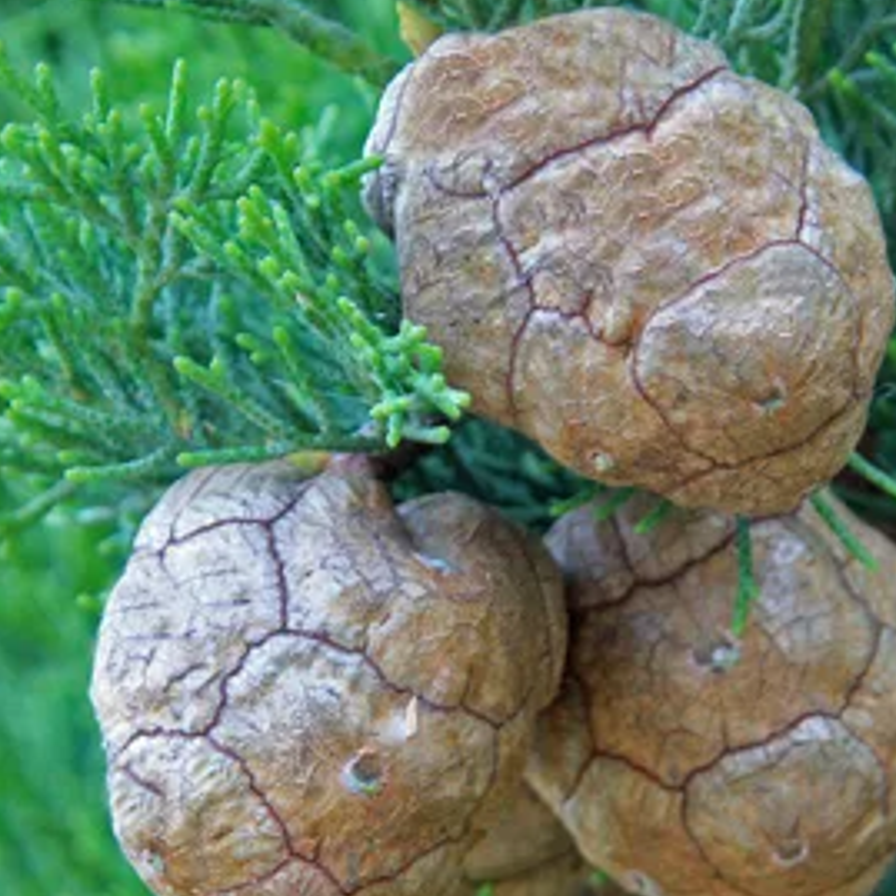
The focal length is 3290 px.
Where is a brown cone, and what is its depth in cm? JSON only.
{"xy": [637, 258], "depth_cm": 17.2}
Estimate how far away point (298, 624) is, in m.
0.177
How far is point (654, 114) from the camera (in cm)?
17.6
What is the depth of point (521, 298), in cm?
17.5
